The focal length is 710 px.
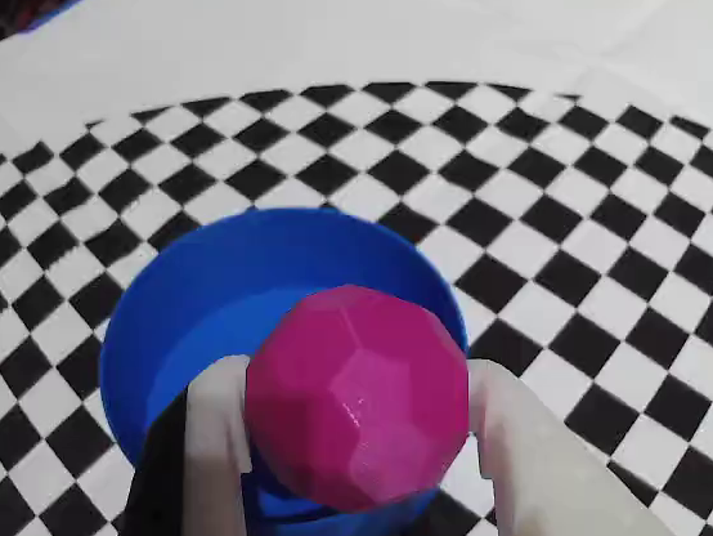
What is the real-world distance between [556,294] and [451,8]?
0.193 metres

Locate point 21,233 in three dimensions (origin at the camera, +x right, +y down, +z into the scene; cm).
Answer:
(-14.5, -1.4, 27.0)

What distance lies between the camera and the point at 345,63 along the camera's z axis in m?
0.329

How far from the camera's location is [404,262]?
8.23 inches

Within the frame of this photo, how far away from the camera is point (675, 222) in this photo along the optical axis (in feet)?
0.848

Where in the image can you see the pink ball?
(357, 396)

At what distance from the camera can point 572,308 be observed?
0.773 feet

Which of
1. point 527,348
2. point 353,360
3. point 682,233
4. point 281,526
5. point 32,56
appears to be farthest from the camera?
point 32,56

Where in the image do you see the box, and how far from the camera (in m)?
(194, 306), 0.229 m

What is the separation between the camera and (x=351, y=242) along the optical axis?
0.219 meters

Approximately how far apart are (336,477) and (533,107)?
0.239 m

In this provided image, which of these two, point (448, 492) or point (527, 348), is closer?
point (448, 492)

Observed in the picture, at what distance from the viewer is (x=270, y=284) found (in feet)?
0.790

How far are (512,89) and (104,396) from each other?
228 millimetres

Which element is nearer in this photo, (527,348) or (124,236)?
(527,348)

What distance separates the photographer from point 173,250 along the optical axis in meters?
0.206

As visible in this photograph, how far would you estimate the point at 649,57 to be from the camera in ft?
1.087

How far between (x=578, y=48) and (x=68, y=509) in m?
0.314

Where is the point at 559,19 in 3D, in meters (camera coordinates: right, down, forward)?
(0.109, -0.135, 0.352)
